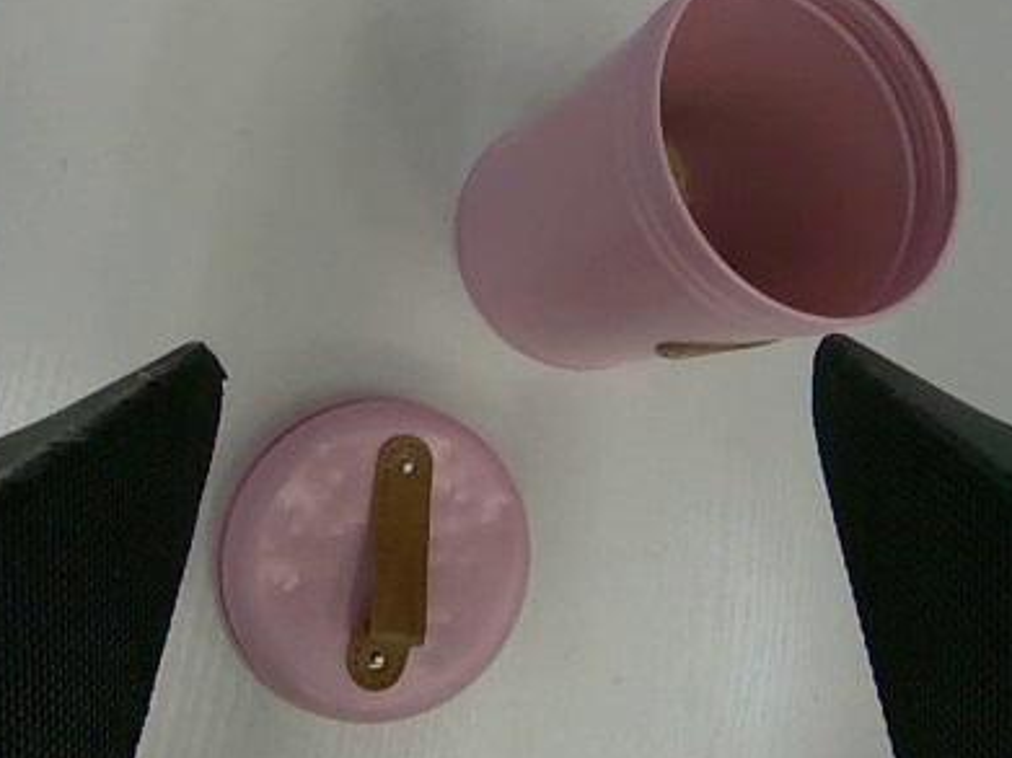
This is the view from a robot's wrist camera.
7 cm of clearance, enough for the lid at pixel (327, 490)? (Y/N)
N.

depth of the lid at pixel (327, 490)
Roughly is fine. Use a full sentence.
From where the picture was taken, the lid at pixel (327, 490) is about 34 cm away.

